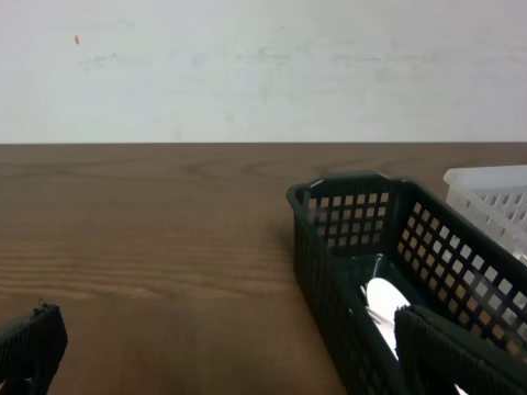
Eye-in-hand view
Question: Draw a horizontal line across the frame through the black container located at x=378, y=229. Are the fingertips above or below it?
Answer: below

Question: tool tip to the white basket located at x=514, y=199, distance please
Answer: 392 mm

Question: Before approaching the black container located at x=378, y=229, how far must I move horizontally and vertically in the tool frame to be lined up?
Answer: right 151 mm, down 111 mm

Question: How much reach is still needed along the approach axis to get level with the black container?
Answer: 232 mm

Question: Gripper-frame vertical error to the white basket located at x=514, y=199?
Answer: down 84 mm

